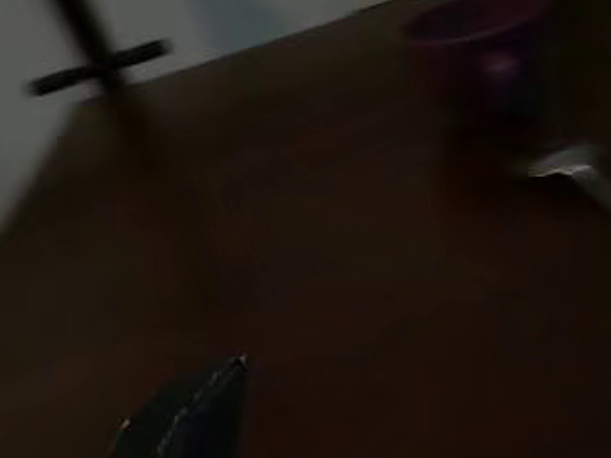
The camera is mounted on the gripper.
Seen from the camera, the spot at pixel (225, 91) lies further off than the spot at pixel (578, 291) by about 49.1 centimetres.
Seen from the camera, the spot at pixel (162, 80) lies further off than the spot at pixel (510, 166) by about 48.2 centimetres.
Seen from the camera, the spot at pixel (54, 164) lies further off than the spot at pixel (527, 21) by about 32.1 centimetres.
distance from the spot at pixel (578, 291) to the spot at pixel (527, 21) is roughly 21.1 centimetres
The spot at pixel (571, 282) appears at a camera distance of 29.7 centimetres.
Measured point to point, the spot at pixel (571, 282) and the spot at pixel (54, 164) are 58.2 centimetres apart.
